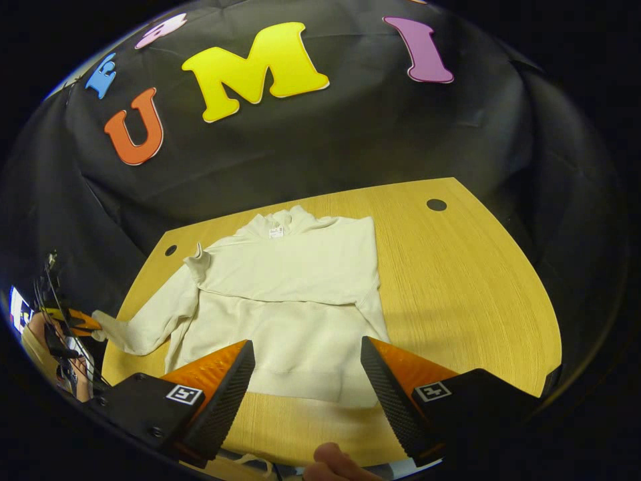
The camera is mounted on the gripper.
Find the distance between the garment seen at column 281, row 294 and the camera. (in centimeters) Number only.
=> 38.5
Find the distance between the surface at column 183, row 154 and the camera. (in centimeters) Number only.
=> 53.0
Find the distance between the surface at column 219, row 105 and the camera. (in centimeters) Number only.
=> 42.5
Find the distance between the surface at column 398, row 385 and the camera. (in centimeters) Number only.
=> 7.7
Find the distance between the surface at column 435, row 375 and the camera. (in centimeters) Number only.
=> 7.9
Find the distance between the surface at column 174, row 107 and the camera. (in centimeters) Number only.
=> 40.1
